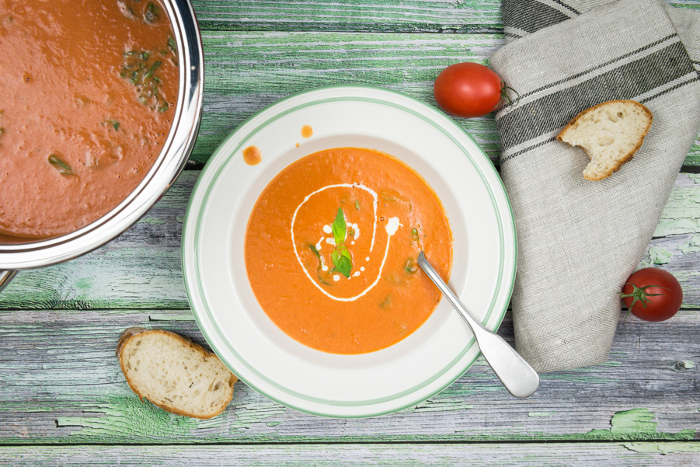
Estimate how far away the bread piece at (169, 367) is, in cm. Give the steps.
Edges: (116, 349), (232, 394)
Physical span ≈ 9.4 cm
Span in the image = √((232 - 116)² + (394 - 349)²) = 124 px
Focal length ≈ 850 px
Distance from the camera = focal length × physical span / span in the image = 850 × 9.4 / 124 = 64.4 cm
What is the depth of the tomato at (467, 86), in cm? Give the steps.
Edges: (433, 88), (501, 88)
Physical span ≈ 5.1 cm
Span in the image = 501 - 433 = 68 px
Distance from the camera = focal length × physical span / span in the image = 850 × 5.1 / 68 = 63.8 cm
